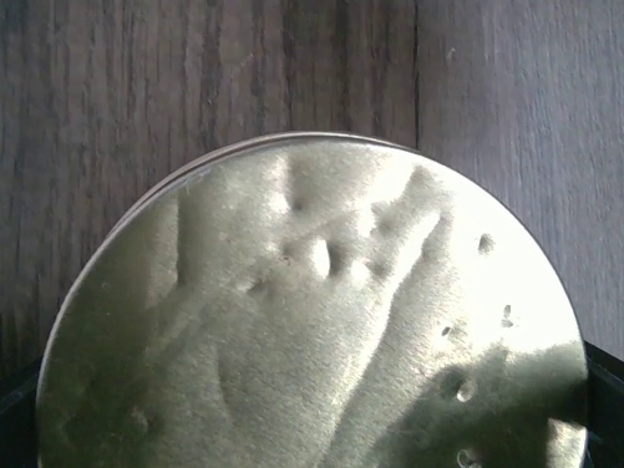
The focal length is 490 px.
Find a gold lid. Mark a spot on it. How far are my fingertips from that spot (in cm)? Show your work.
Where the fingertips would meet: at (323, 367), depth ≈ 9.5 cm
Gold lid: at (315, 322), depth ≈ 7.1 cm
Ahead = object depth − fingertip depth = 7.1 − 9.5 = -2.4 cm
Right of the fingertips ≈ -0.1 cm
Down from the fingertips ≈ -1.5 cm
Total distance = √(ahead² + right² + down²) = √((-2.4)² + (-0.1)² + (-1.5)²) = 2.8 cm
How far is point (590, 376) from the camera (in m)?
0.07
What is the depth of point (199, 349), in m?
0.07
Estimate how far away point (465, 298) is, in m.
0.07
